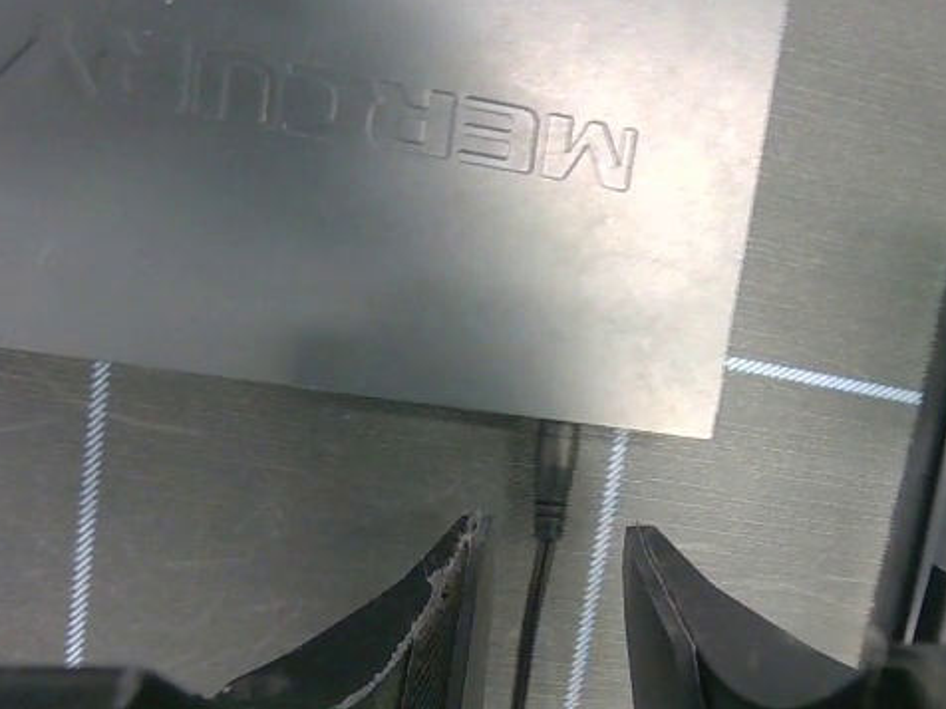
Which way in the frame, right or left, does the switch @ (334, 181) need to be nudged to align with the gripper?
Right
Across the image, toward the switch @ (334, 181), which way does the small black plug @ (555, 475) need to go? Left or right?
Left
Is the small black plug @ (555, 475) located up or down from the switch @ (334, 181), as seen in the picture?
Down
If the gripper travels 6 centimetres the way it's pointing, do its fingertips stop short of the point level with the small black plug @ (555, 475)?
No
